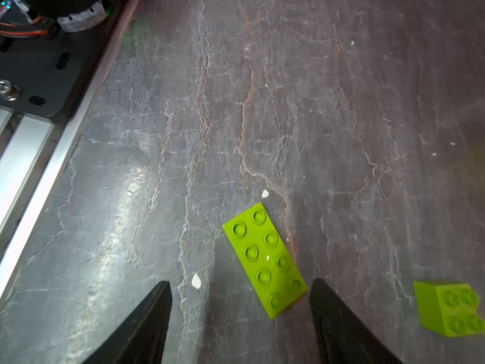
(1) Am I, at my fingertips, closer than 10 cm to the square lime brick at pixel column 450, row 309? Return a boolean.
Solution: false
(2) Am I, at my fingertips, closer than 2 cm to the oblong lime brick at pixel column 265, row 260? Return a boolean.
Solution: false
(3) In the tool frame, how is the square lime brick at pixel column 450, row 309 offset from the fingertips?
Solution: 15.5 cm to the right; 5.9 cm down; 3.2 cm forward
